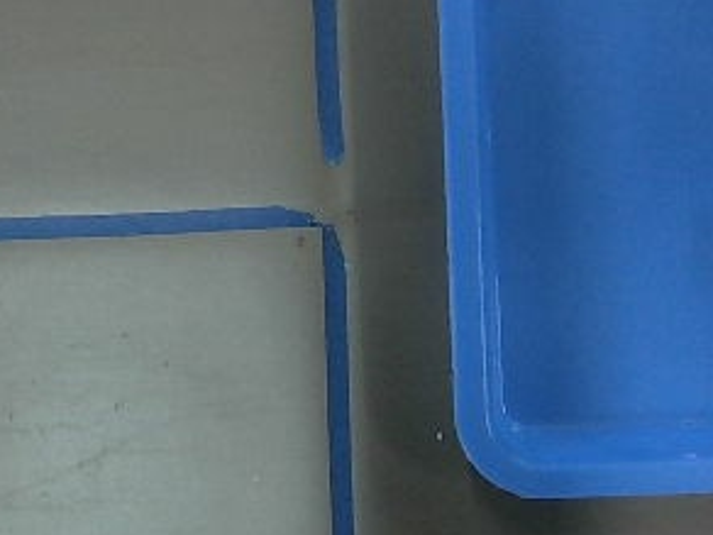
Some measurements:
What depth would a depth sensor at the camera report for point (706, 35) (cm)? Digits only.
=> 51.0
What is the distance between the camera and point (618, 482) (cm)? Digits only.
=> 49.3
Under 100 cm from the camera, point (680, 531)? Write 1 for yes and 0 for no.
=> 1
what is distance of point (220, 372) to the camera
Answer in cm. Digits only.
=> 51.2
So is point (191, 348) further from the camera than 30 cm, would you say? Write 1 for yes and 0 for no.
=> 1
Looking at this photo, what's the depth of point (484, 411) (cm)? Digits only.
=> 48.7
